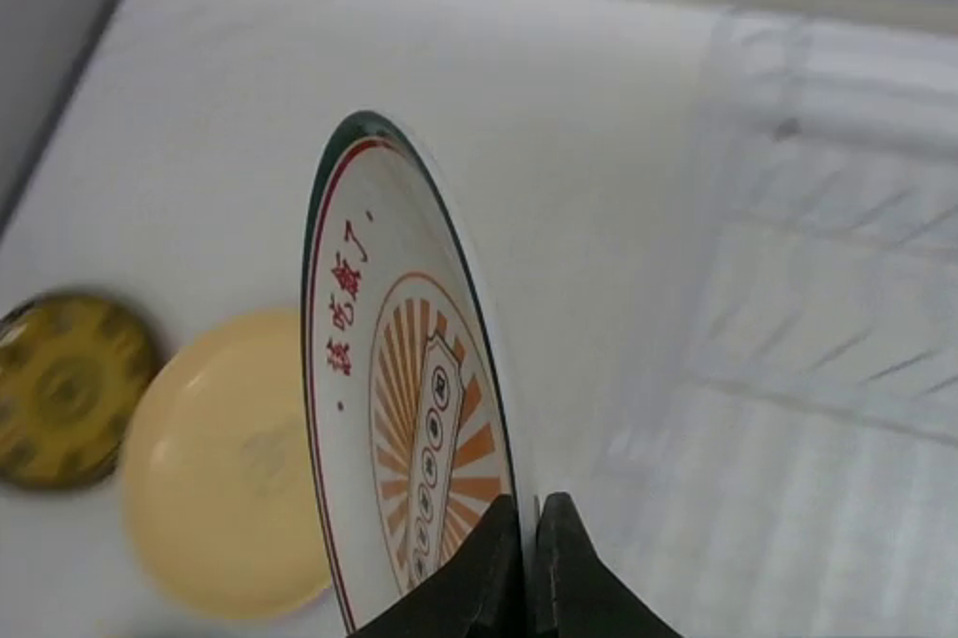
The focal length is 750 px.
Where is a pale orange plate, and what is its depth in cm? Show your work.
Location: (213, 462)
Edges: (201, 338), (235, 618)
Size in the image = sqrt((235 - 201)^2 + (618 - 338)^2) = 282 px
Real size ≈ 18.7 cm
Distance from the camera = focal length * real size / size in the image = 750 * 18.7 / 282 = 49.7 cm
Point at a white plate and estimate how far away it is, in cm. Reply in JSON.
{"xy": [409, 411], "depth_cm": 20.0}
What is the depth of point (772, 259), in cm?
45.4
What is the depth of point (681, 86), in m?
0.494
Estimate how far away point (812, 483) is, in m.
0.419
